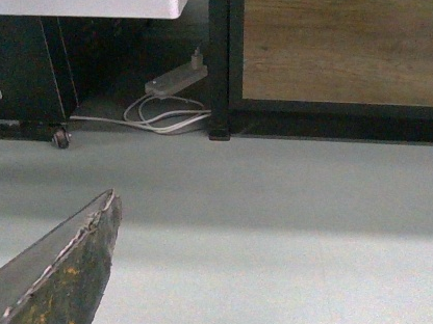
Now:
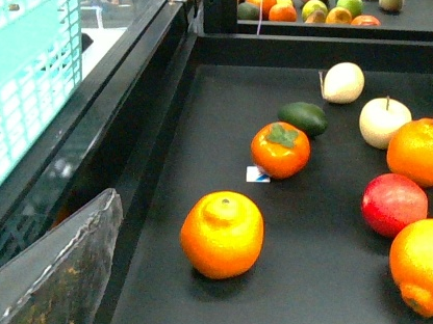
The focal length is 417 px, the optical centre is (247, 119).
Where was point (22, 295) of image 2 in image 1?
on the gripper
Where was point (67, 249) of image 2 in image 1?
on the gripper
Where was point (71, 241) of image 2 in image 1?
on the gripper
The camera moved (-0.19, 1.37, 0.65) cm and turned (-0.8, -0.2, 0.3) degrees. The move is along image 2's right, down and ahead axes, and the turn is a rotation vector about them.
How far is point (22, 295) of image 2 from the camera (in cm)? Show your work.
Same point in image 1: it moves with the camera, so can't triangulate
Depth by eye ≈ 6.6 cm
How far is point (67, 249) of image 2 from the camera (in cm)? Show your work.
Same point in image 1: it moves with the camera, so can't triangulate
Depth by eye ≈ 7.6 cm
